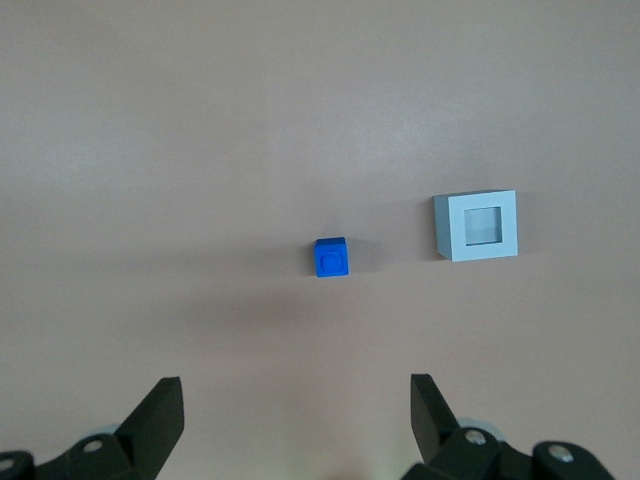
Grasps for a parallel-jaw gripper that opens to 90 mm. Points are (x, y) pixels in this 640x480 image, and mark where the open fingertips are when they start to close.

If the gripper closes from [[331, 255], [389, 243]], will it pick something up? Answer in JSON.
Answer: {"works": false, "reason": "finger_hits_object"}

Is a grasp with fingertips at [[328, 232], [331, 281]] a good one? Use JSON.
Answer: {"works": true}

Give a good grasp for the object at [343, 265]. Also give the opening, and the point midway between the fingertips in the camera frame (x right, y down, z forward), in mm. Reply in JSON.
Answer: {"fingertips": [[309, 258], [354, 255]], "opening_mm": 66, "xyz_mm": [11, 24, 569]}

